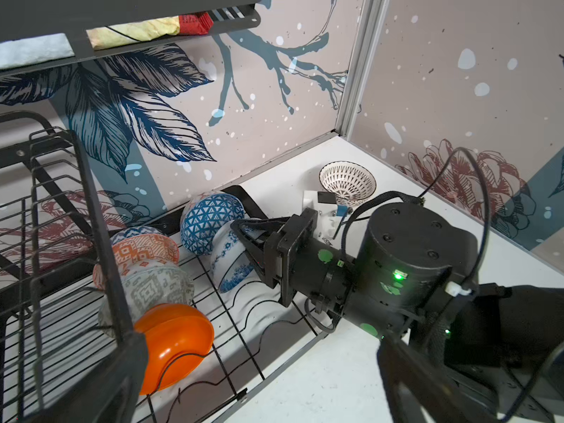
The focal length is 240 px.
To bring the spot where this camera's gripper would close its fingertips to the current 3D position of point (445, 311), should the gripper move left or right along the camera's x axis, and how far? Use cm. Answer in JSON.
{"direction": "right", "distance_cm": 11.8}

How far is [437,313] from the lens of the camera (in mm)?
180

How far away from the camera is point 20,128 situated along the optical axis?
0.29 meters

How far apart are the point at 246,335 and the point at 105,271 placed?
0.25 m

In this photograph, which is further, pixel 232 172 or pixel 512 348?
pixel 232 172

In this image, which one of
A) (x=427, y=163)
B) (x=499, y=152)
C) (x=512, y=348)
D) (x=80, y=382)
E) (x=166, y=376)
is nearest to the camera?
(x=80, y=382)

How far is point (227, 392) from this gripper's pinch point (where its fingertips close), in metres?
0.28

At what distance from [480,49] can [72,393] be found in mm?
667

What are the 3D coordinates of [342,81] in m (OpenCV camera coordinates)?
(0.162, -0.336, 0.666)

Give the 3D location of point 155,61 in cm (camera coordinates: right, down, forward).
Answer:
(-20.5, -22.6, 36.1)

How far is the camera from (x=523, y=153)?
492mm

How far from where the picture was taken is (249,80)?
49.1 centimetres

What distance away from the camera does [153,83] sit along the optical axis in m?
0.38

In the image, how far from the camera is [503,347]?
170mm

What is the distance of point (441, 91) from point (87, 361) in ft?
2.60

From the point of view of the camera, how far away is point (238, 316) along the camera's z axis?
35.5cm

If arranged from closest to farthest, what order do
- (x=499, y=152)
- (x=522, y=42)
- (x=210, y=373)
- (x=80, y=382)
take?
(x=80, y=382), (x=210, y=373), (x=522, y=42), (x=499, y=152)

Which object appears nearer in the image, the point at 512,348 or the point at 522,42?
the point at 512,348

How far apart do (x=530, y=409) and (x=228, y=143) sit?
0.54 meters

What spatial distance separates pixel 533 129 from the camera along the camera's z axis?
0.47 m

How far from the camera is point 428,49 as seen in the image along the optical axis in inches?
20.75

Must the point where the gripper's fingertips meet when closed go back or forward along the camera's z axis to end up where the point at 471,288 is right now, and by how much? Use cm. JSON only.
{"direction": "forward", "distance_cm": 6.5}

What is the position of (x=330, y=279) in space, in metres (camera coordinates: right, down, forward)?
(0.045, 0.060, 0.233)

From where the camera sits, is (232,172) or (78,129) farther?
(232,172)

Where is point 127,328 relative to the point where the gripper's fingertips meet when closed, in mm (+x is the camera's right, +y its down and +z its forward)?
(-77, 12, 31)

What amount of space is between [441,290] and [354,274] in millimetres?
64

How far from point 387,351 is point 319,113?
2.201 ft
